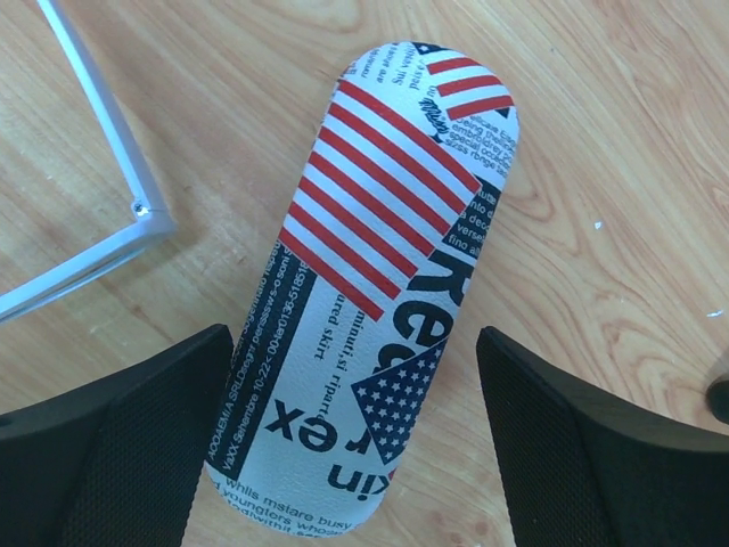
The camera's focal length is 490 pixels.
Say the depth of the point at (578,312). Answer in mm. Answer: approximately 191 mm
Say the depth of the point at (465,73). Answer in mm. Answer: approximately 148 mm
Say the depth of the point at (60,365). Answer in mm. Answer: approximately 169 mm
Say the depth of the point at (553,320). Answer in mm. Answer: approximately 190 mm
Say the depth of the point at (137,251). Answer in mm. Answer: approximately 163 mm
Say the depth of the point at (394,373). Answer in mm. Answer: approximately 138 mm
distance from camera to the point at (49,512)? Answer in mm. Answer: approximately 68 mm
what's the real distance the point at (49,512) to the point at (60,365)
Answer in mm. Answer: approximately 118 mm
